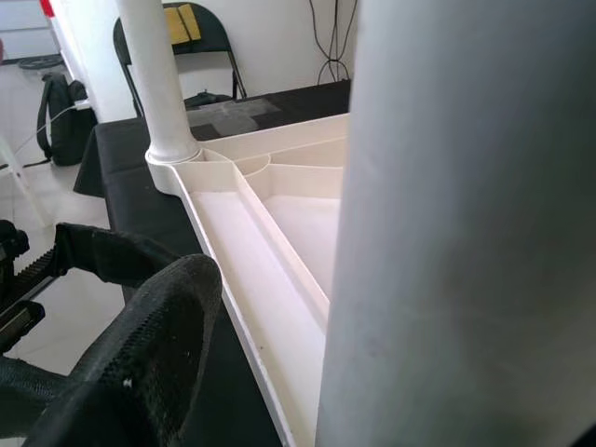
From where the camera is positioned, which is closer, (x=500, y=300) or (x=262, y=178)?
(x=500, y=300)

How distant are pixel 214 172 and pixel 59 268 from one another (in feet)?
0.493

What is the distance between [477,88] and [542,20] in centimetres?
1.5

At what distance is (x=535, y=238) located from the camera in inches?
3.29

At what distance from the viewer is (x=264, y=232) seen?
0.900 feet

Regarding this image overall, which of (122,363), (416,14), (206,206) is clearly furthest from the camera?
(206,206)

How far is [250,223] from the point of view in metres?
0.290

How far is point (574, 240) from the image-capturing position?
0.081m

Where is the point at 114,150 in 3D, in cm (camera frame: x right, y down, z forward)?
(-22.2, -8.3, 45.2)

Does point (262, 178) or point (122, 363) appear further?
point (262, 178)

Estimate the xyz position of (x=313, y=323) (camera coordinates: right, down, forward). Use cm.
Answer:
(0.8, 5.9, 21.4)

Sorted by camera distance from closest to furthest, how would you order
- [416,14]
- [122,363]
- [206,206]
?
[122,363] → [416,14] → [206,206]

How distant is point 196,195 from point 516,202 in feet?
0.933

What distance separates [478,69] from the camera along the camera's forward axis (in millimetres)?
78

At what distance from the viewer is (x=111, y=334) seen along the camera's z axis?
68 mm

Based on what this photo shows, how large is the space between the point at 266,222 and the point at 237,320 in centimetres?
9.2

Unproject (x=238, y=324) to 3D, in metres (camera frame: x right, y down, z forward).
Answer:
(-0.032, 0.056, 0.202)

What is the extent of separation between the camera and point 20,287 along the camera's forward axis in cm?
19.8

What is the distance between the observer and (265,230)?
10.70 inches

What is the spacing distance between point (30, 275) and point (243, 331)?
4.76 inches

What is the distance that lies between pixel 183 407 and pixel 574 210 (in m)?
0.087

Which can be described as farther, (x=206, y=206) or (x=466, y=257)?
(x=206, y=206)

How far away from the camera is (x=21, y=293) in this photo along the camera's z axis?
7.76 inches
